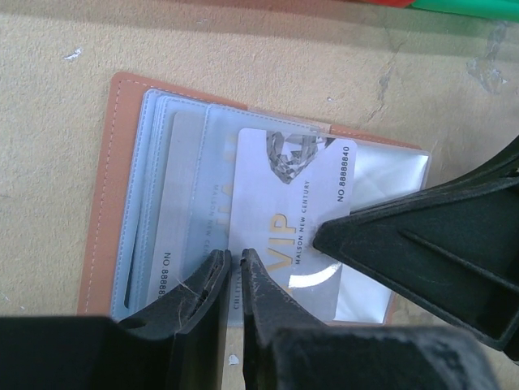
Operator: how far is the pale card at <182, 196> off the gripper centerline, left or right, in centimeters?
Robot: left by 2.1
Operator: Tool tip moves 2.1 cm along its heading. Still short of the small tan-brown leather card holder at <100, 211> afterwards? Yes or no?
Robot: no
Operator: What's the lateral misalignment of the small tan-brown leather card holder at <100, 211> relative to the jaws, in centimeters?
Robot: left by 5.5
